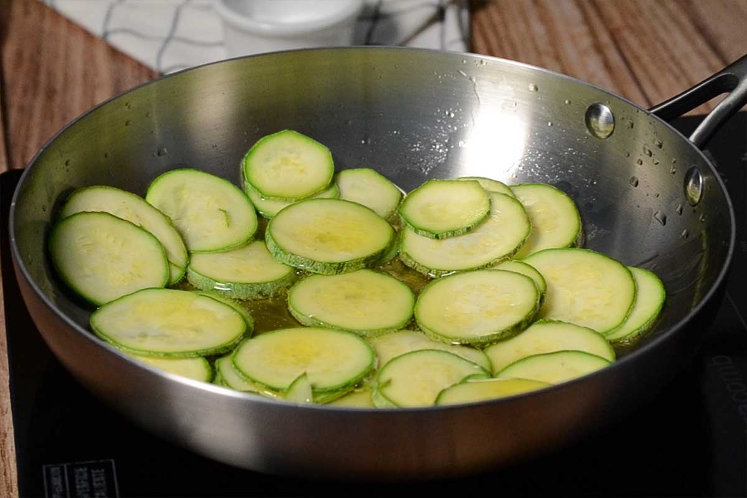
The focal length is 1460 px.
how far apart the pan rim at (369, 411) and the zucchini slice at (168, 323)
Roughly is fine. Tell me briefly.
Answer:
approx 13 centimetres
I want to know how far the pan rim is from the camera. Roughly is fine. Tell me briefly.
Answer:
Looks like 49 centimetres.
Can you tell if the zucchini slice at (168, 323) is closer to the camera than the spot at (307, 127)? (yes/no)
Answer:
yes
The spot at (310, 313) or the spot at (469, 422), farther from camera? Tell me briefly.
Answer:
The spot at (310, 313) is further.
Distance of the spot at (188, 194) from the lens? Roughly is fine. Tell me briefly.
Answer:
Somewhere near 68 centimetres.
